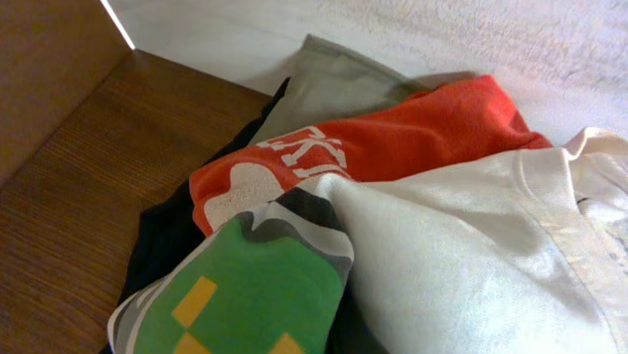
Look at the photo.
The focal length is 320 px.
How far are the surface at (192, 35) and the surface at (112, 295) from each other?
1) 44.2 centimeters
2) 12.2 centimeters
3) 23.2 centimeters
3
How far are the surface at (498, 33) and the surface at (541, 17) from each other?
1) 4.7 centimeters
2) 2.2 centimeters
2
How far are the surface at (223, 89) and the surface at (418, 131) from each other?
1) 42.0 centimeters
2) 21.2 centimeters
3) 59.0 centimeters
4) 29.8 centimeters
2
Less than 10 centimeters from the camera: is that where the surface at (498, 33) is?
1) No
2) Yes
1
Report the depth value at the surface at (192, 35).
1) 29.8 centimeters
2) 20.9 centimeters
1
